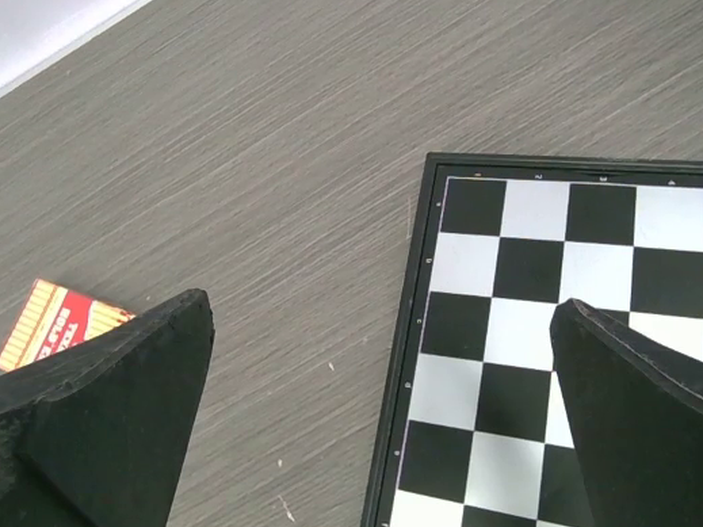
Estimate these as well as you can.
In the comparison between the chessboard at (695, 270) and point (608, 33), the closer to the camera is the chessboard at (695, 270).
In the comparison between point (350, 455) and point (343, 104), the closer to the camera is point (350, 455).
In the comparison between point (236, 285) and point (465, 293), the closer to the camera is point (465, 293).
Seen from the camera, point (503, 343) lies at a depth of 0.308 m.
The range from the camera to point (650, 281) is 0.291 m.
